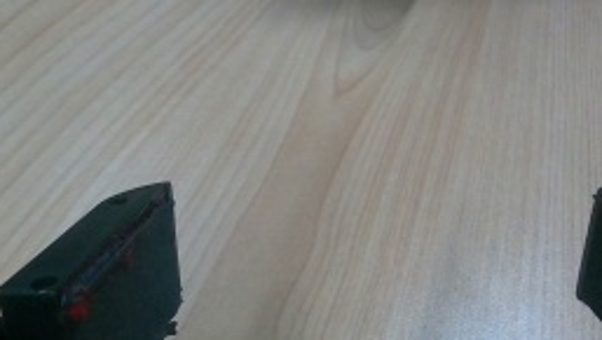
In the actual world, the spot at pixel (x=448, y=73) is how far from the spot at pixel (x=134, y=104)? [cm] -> 12.1
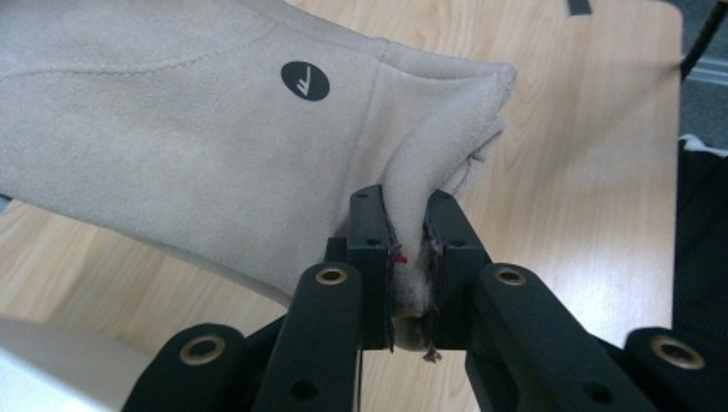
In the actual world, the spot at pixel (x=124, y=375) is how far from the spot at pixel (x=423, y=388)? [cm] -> 18.2
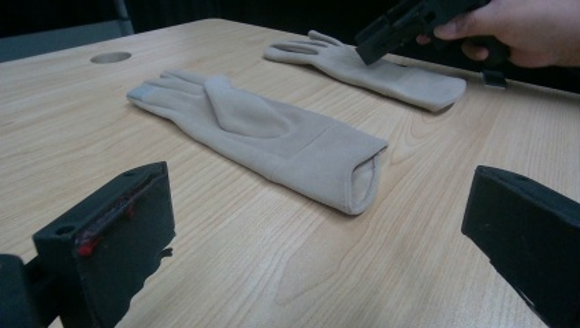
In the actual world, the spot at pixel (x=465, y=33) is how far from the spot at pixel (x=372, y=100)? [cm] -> 10.6
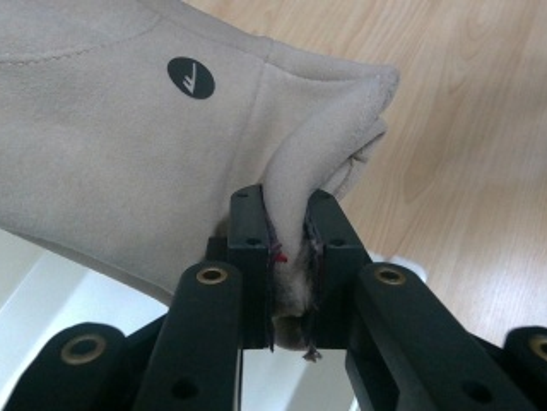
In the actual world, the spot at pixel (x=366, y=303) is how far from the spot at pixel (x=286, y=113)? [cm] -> 8.7
